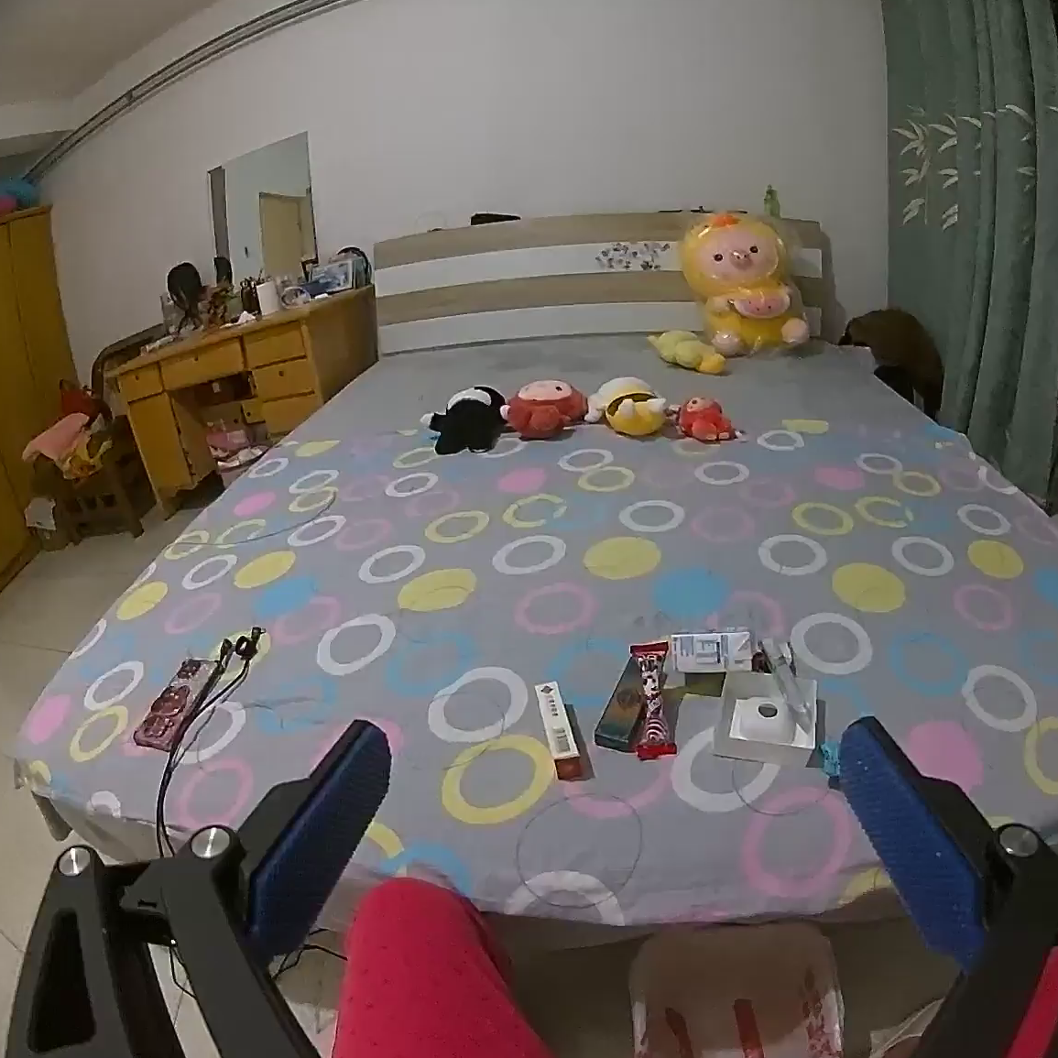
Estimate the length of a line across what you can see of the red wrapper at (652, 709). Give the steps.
True span ~ 11.5 cm
Edges: (647, 644), (656, 757)
Span in pixels = sqrt((656 - 647)**2 + (757 - 644)**2) = 113 px
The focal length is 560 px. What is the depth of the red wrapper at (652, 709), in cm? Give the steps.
Depth = focal length * true span / span in pixels = 560 * 11.5 / 113 = 57.0 cm
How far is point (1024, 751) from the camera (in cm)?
46.2
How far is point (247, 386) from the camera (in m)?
1.890
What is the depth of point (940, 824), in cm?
7.4
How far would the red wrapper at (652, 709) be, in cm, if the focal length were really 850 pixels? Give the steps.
Depth = focal length * true span / span in pixels = 850 * 11.5 / 113 = 86.5 cm
